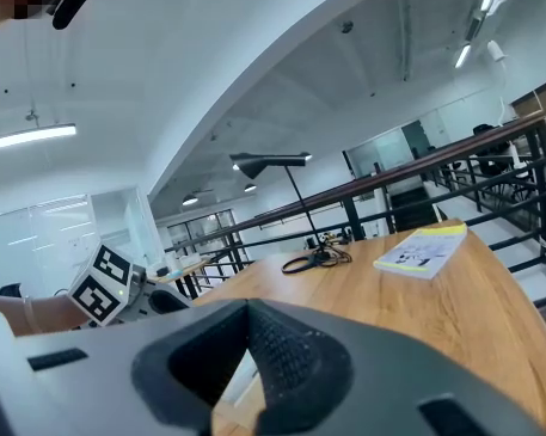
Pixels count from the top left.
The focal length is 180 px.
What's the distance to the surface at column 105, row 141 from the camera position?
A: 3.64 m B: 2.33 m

B

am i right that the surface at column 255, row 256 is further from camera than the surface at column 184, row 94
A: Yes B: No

A

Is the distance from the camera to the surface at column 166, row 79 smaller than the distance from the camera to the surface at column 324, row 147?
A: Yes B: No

A

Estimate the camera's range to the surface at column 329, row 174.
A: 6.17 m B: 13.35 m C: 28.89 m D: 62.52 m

A

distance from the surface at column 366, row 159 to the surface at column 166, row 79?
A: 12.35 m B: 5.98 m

B

